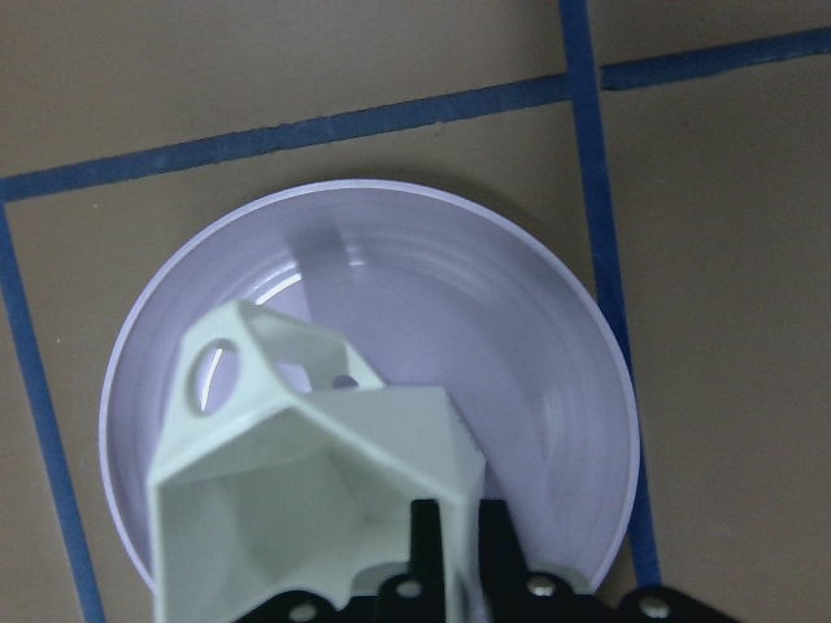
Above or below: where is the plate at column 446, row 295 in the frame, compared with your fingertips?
above
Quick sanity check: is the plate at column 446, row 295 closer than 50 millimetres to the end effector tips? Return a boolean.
false
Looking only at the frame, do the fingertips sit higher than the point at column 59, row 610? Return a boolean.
true
